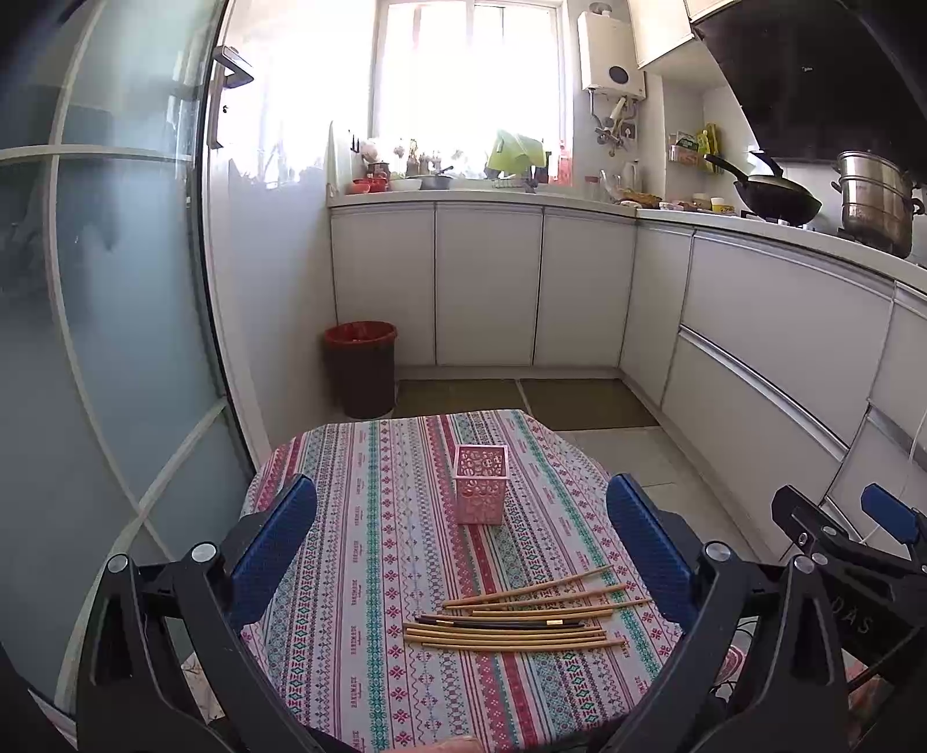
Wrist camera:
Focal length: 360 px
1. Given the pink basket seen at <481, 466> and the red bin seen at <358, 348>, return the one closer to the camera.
the pink basket
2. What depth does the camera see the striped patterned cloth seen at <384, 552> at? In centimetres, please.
~45.5 cm
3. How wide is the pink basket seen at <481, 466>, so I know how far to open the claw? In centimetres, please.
~6.9 cm
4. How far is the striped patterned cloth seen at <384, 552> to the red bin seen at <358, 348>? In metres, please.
~0.780 m
